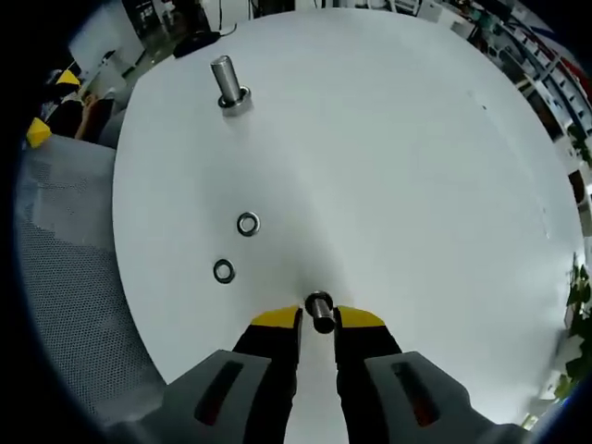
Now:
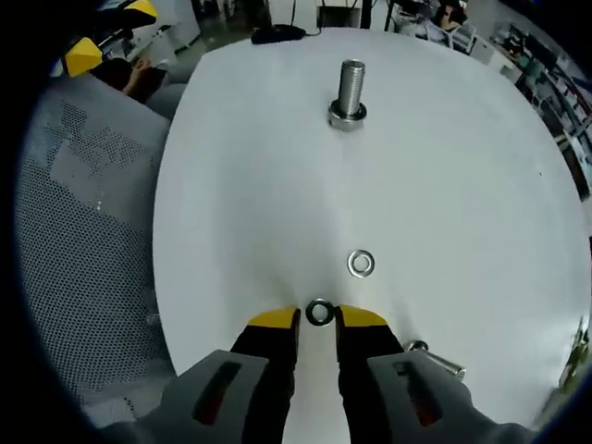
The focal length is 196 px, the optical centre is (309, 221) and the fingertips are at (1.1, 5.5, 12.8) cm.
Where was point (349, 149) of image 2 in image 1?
[238, 131]
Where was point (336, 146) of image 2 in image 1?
[230, 134]
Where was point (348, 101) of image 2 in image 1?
[229, 90]
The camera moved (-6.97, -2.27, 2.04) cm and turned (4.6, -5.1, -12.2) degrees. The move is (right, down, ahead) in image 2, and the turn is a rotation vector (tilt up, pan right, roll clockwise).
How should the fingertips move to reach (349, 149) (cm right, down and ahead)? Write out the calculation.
Match in image 1: (238, 131)
Lens distortion: too large to triangulate
Estimated depth ≈ 16.1 cm
Right of the camera ≈ 3.5 cm
Down from the camera ≈ -6.3 cm
Offset = (right, down, depth) - fingertips = (3.5, -6.3, 16.1) - (1.1, 5.5, 12.8) = (2.4, -11.8, 3.3) cm
Is that point where the fingertips would close? no
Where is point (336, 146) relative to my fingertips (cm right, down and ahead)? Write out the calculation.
Match in image 1: (230, 134)
Lens distortion: too large to triangulate
Estimated depth ≈ 16.2 cm
Right of the camera ≈ 2.4 cm
Down from the camera ≈ -6.6 cm
Offset = (right, down, depth) - fingertips = (2.4, -6.6, 16.2) - (1.1, 5.5, 12.8) = (1.3, -12.1, 3.4) cm
Is that point where the fingertips would close? no
